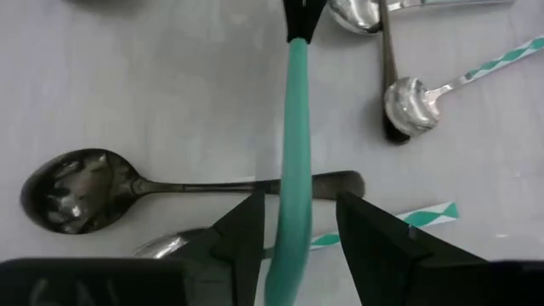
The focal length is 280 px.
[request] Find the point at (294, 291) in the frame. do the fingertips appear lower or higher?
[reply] higher
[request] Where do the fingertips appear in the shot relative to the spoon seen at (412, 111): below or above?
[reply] below
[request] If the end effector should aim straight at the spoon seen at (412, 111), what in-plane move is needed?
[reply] 0.071m right, 0.022m up
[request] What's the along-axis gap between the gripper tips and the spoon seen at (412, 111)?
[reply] 0.064m
